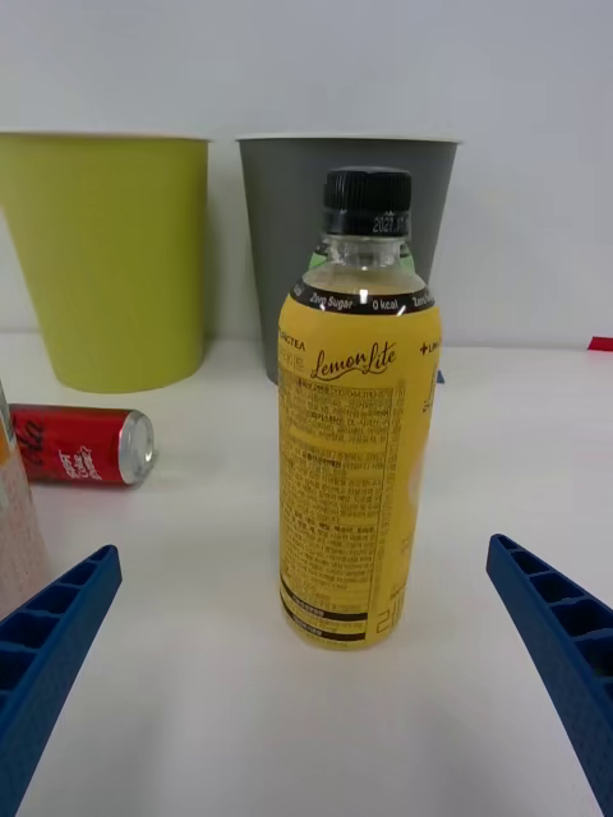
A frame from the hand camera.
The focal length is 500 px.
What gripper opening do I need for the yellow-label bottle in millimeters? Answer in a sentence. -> A grasp on the yellow-label bottle requires a jaw opening of about 60 mm.
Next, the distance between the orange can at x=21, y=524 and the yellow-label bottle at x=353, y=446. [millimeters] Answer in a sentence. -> Between the orange can at x=21, y=524 and the yellow-label bottle, the distance is 169 mm.
